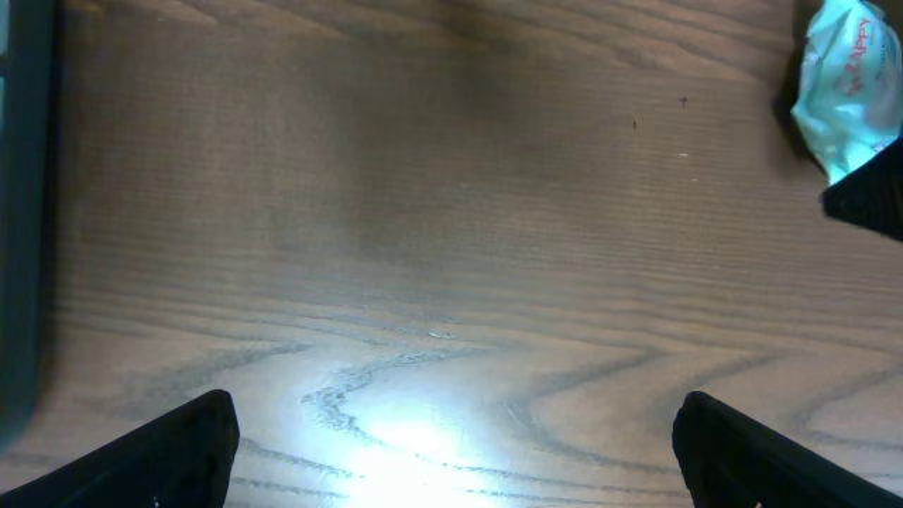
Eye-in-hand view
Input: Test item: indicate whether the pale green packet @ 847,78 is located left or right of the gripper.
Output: right
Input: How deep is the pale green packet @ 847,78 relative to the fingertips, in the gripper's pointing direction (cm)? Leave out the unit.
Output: 23.1
